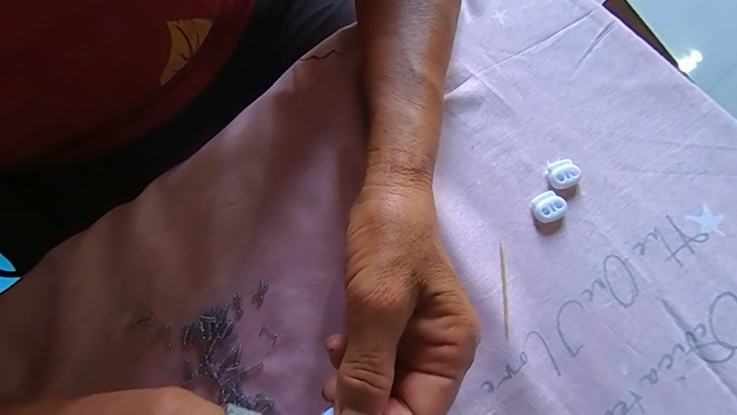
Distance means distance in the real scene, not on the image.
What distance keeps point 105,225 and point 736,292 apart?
410 millimetres

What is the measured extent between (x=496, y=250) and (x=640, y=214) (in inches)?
4.15

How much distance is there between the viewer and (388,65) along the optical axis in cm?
20.6

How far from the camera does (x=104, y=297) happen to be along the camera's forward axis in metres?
0.219

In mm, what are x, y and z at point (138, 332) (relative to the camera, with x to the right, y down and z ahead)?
(-141, 76, 217)

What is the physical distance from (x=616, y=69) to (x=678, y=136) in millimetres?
66

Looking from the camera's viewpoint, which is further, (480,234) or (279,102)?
(279,102)

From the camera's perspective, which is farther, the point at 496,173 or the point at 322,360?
the point at 496,173

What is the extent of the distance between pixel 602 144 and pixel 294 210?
22.5 cm

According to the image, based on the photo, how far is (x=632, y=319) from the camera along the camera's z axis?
22.5 centimetres

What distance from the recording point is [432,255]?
0.523ft

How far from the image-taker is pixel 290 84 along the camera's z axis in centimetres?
26.4

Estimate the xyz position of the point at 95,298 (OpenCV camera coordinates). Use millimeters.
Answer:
(-168, 56, 219)

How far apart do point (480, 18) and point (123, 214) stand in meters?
0.297

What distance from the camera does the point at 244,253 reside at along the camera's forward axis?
9.09 inches

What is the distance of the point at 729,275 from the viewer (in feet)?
0.759

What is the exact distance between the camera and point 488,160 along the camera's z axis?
9.89 inches

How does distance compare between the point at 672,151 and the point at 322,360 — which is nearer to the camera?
the point at 322,360

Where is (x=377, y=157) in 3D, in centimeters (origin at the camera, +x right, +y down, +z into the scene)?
(0.5, -2.6, 18.6)

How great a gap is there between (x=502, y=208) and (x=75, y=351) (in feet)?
0.920

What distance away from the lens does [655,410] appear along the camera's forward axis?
0.211 metres
